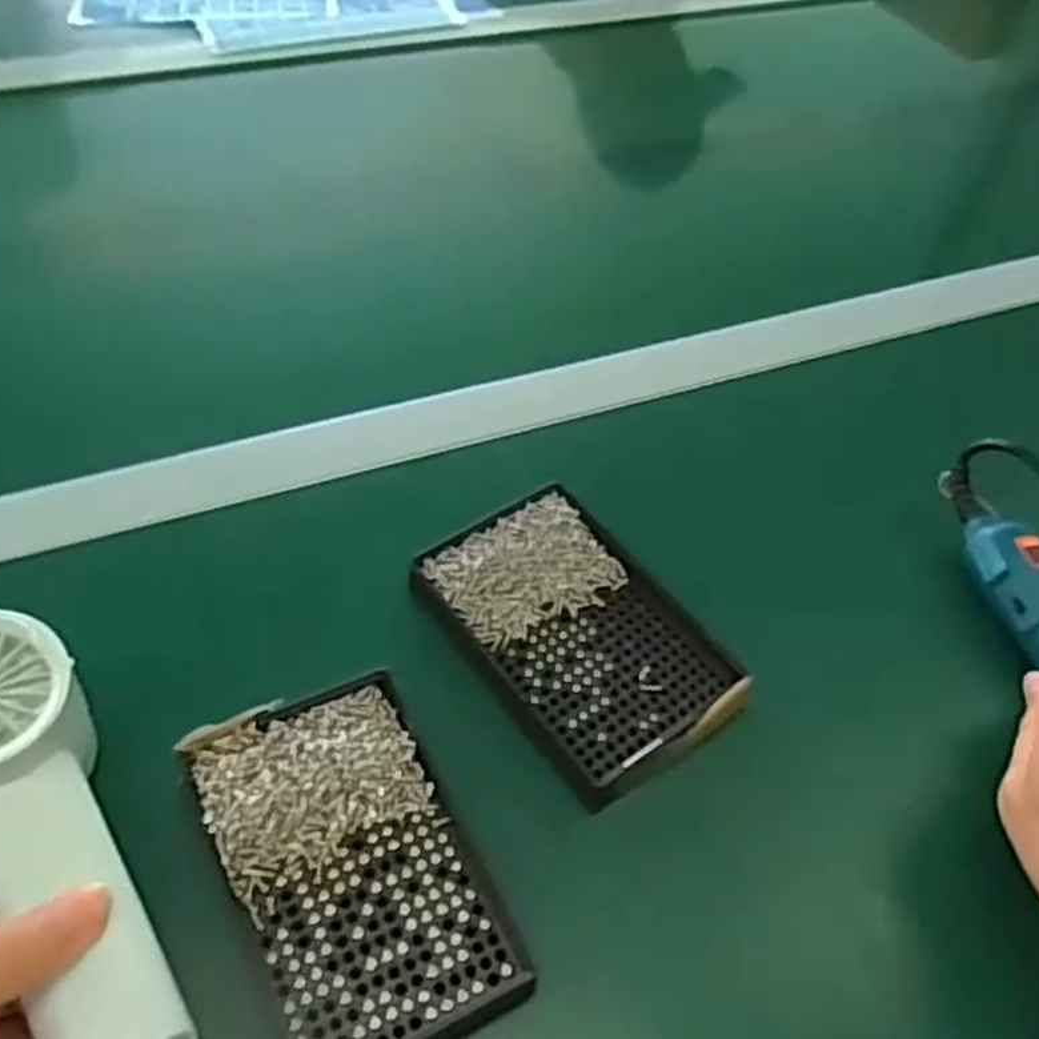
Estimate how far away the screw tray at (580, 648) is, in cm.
43.5
